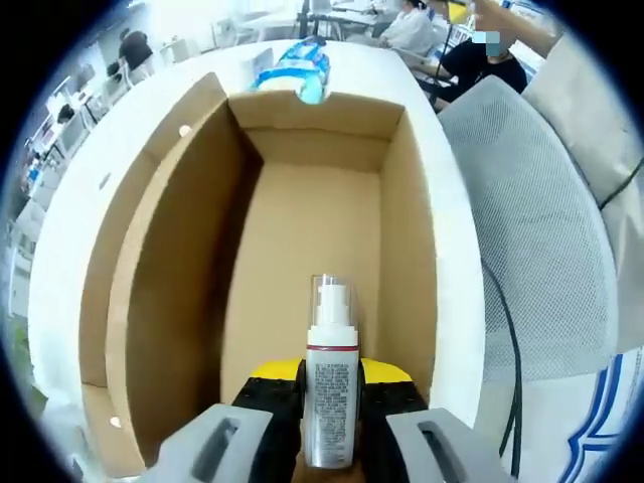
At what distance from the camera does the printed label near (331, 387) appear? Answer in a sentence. The z-distance from the camera to the printed label near (331, 387) is 3.6 in.
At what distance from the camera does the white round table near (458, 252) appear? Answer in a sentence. The z-distance from the camera to the white round table near (458, 252) is 7.9 in.
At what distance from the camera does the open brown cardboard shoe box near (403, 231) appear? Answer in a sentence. The z-distance from the camera to the open brown cardboard shoe box near (403, 231) is 5.5 in.
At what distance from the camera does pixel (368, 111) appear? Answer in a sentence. The z-distance from the camera to pixel (368, 111) is 5.5 in.
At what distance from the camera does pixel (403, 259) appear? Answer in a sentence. The z-distance from the camera to pixel (403, 259) is 5.3 in.
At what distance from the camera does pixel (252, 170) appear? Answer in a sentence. The z-distance from the camera to pixel (252, 170) is 8.0 in.
